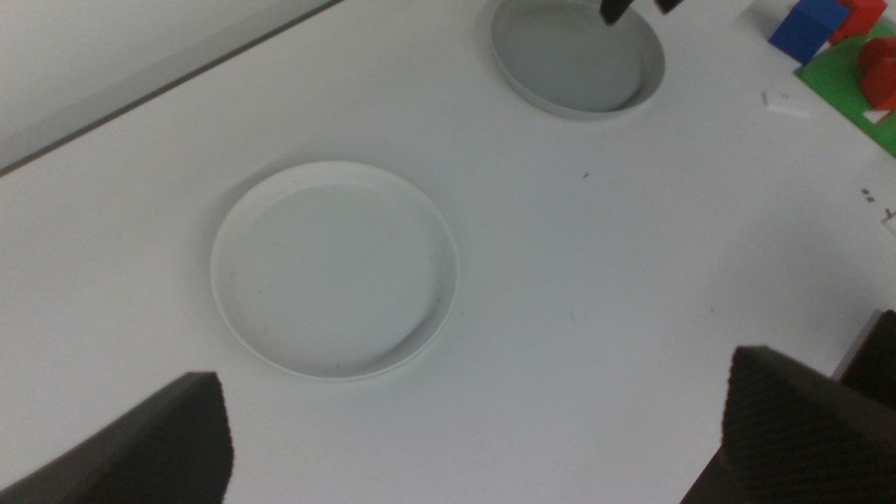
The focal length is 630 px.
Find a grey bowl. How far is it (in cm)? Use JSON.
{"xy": [577, 58], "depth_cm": 67.2}
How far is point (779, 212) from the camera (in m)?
0.615
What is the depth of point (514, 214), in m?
0.564
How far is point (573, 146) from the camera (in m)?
0.613
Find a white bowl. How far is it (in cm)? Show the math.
Pixel: (333, 270)
Edges: (210, 270), (457, 270)
Apparent size = 457 - 210 = 247 px
Real size ≈ 18.8 cm
Distance from the camera = focal length × real size / apparent size = 630 × 18.8 / 247 = 48.0 cm
